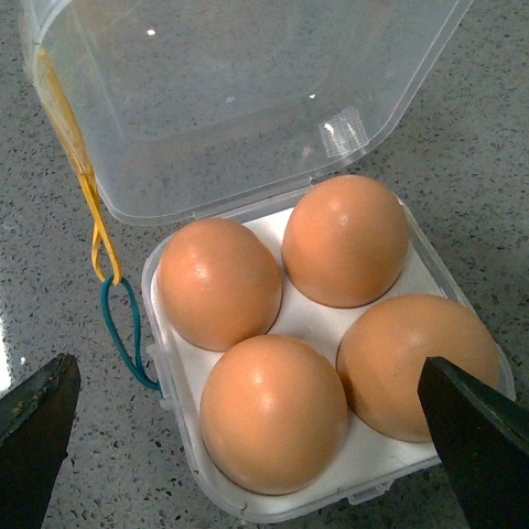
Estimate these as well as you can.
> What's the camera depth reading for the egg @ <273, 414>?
Approximately 11.2 centimetres
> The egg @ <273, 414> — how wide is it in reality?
Approximately 4.2 centimetres
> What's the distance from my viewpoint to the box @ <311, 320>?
Approximately 14.8 centimetres
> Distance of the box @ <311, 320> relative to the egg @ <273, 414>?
Approximately 4.5 centimetres
